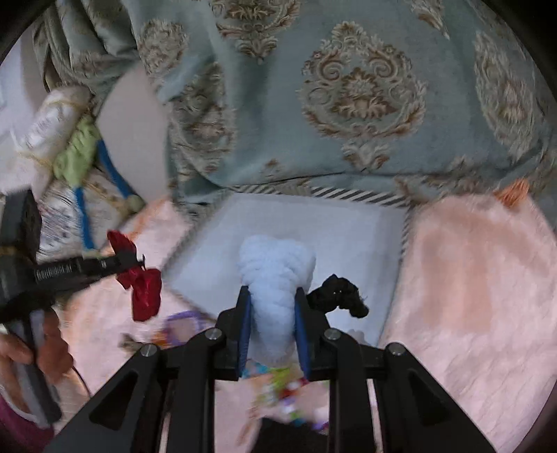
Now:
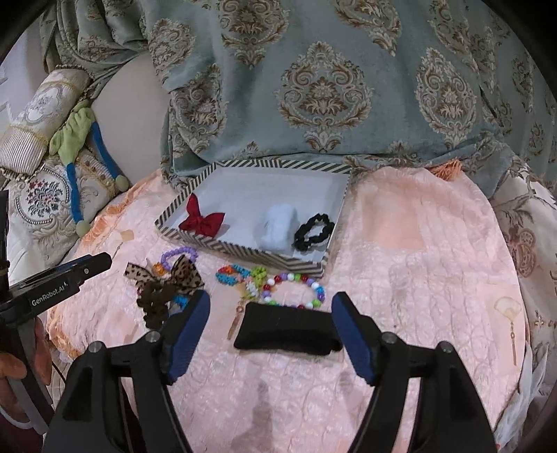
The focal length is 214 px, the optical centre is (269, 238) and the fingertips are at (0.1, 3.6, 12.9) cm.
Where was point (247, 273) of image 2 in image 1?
[263, 369]
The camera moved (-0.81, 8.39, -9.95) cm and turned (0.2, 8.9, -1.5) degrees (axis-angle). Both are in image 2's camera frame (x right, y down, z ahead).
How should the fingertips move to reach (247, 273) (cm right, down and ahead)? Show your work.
In image 1: (263, 369)
Lens distortion: too large to triangulate
Estimated depth: about 27.9 cm
Right of the camera = (x - centre x) * depth / focal length = (247 - 269) * 27.9 / 214 = -2.9 cm
Down from the camera = (y - centre y) * depth / focal length = (273 - 238) * 27.9 / 214 = 4.6 cm
Offset = (right, down, depth) - fingertips = (-2.9, 4.6, 27.9) - (0.1, 3.6, 12.9) = (-3.0, 1.0, 15.0) cm
Between the fingers? no
